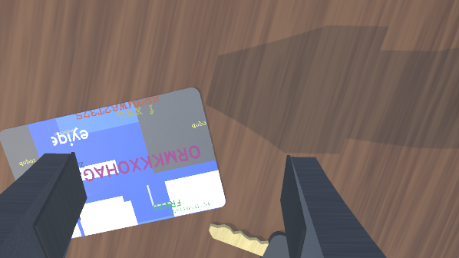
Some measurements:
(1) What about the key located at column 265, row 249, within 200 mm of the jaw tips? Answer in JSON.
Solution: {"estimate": true}
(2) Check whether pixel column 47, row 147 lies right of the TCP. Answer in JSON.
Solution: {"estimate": false}
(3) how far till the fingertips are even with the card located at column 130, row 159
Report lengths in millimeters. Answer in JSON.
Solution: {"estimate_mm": 48}
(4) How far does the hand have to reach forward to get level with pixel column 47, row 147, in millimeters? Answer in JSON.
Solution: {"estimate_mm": 50}
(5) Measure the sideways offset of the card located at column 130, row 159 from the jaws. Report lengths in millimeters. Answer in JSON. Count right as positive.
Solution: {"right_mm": -29}
